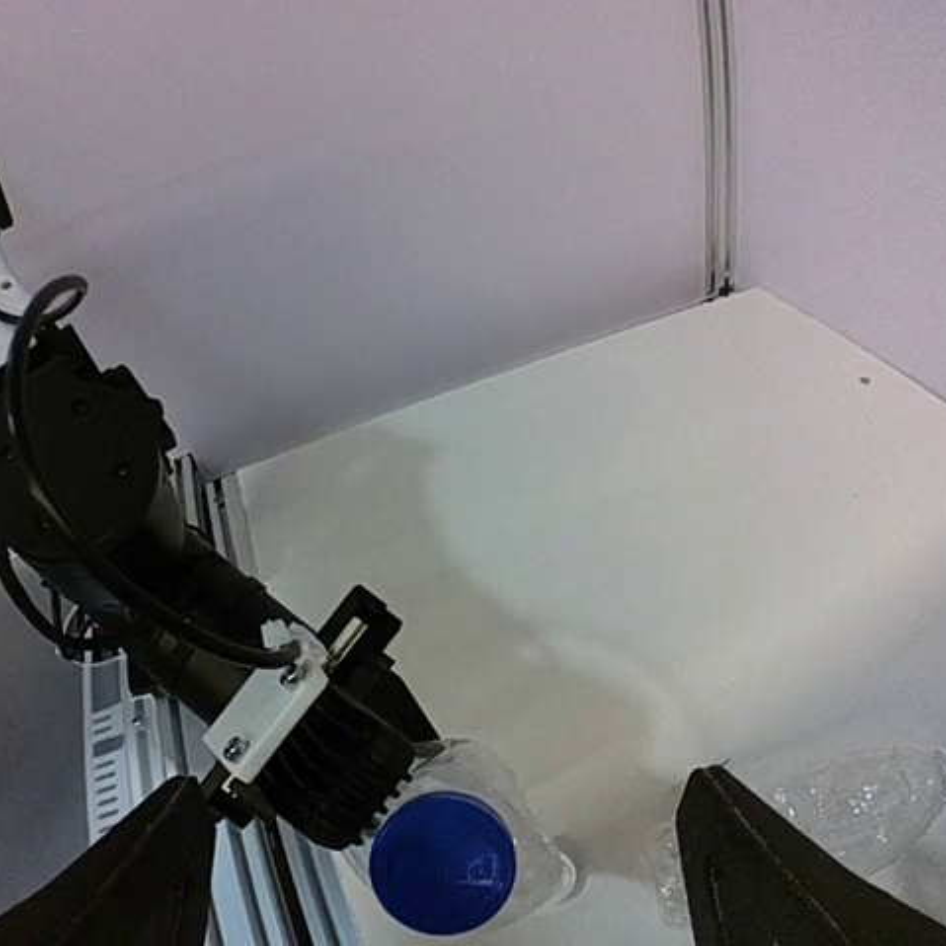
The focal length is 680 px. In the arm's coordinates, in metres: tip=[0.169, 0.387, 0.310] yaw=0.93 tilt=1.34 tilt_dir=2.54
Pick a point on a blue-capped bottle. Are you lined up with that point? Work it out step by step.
Blue-capped bottle: pixel (459, 862)
Where the gripper would land if it went straight down: (476, 874)
Offset right in the picture ≈ -0.003 m
Offset up in the picture ≈ 0.003 m
Picture right, in the arm's axes = (cos(yaw), sin(yaw)) = (cos(0.93), sin(0.93)) = (0.598, 0.802)
Picture up, in the arm's axes = (-sin(yaw), cos(yaw)) = (-0.802, 0.598)
Move = offset right · picture right + offset up · picture up = -0.003 · (0.598, 0.802) + 0.003 · (-0.802, 0.598) = (-0.004, -0.001) m
Goal = tip + move = (0.169, 0.387) + (-0.004, -0.001) = (0.165, 0.386) m
Length of the move = √((-0.004)² + (-0.001)²) = 0.004 m
Lined up (within 0.02 m)? 0.004 < 0.02, so yes
